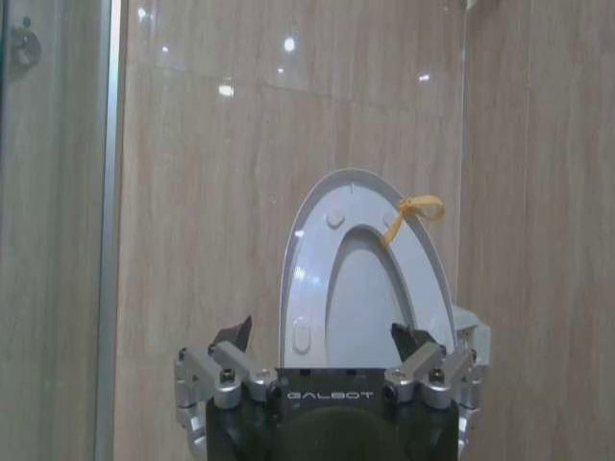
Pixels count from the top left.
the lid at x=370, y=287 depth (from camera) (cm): 72.2
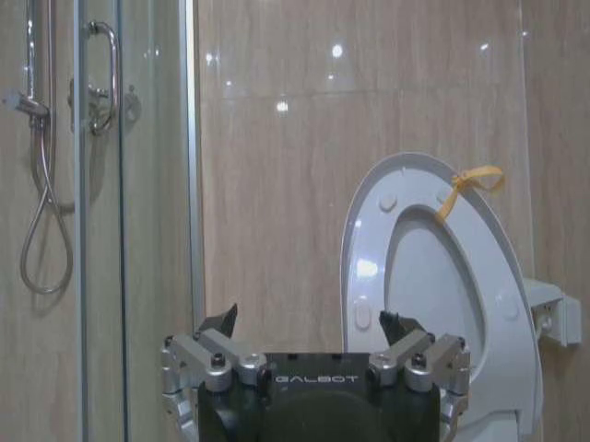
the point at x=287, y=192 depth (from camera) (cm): 99.8
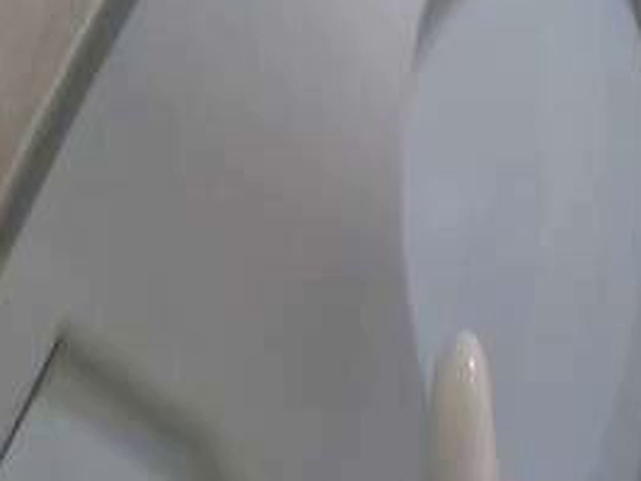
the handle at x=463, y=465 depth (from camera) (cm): 18.7
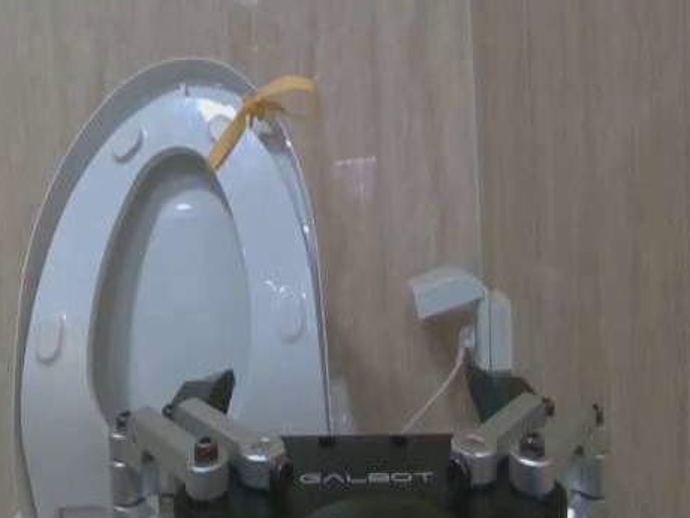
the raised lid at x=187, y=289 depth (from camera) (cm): 66.5
